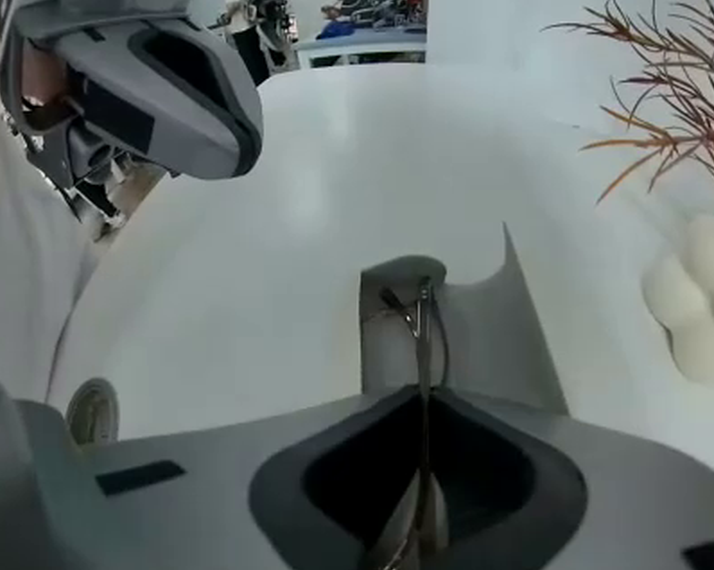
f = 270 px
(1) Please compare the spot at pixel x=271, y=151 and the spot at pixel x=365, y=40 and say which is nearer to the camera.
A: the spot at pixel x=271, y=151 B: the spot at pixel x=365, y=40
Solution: A
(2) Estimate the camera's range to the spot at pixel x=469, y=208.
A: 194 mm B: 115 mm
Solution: A
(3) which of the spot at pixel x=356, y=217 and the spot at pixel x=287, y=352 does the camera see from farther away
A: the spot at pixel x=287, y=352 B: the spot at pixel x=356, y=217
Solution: B
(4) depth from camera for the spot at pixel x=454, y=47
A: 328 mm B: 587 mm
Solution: B
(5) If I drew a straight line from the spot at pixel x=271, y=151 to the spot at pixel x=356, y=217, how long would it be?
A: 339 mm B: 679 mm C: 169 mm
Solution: C
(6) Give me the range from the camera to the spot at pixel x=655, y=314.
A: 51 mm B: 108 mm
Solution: B
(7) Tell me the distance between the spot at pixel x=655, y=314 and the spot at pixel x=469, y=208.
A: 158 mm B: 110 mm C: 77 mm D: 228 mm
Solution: A
